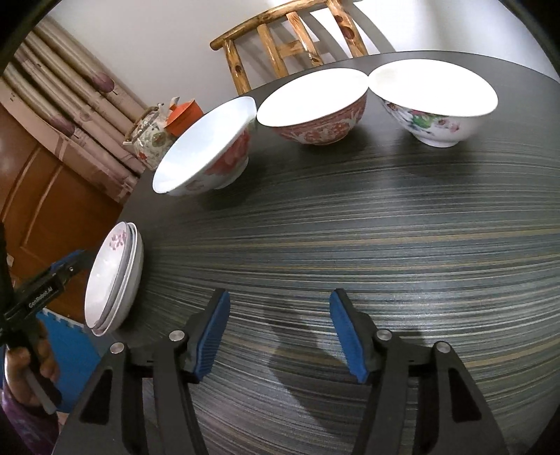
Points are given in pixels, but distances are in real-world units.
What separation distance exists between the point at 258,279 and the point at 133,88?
3.323 ft

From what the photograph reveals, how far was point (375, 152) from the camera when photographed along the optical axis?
164 mm

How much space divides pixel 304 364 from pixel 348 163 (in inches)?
6.26

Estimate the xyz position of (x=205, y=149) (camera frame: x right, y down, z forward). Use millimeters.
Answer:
(-99, -118, 263)

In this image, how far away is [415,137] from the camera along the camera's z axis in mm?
150

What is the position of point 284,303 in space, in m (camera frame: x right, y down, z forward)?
(0.004, 0.045, 0.141)

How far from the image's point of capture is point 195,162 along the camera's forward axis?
262 millimetres

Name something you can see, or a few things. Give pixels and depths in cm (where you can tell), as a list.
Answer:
- red-patterned bowl (315, 112)
- floral bowl (434, 102): 12.5 cm
- large white bowl (207, 147): 26.3 cm

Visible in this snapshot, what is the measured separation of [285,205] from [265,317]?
0.093 metres

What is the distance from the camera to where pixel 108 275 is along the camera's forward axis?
27.2 centimetres

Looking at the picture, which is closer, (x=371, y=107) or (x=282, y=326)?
(x=282, y=326)

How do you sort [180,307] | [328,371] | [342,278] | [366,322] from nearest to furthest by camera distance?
[366,322]
[328,371]
[342,278]
[180,307]

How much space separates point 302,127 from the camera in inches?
5.92

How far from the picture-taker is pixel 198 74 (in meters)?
0.546

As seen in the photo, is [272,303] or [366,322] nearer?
[366,322]

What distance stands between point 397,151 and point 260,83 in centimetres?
60.5

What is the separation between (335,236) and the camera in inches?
5.77

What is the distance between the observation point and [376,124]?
0.586 feet
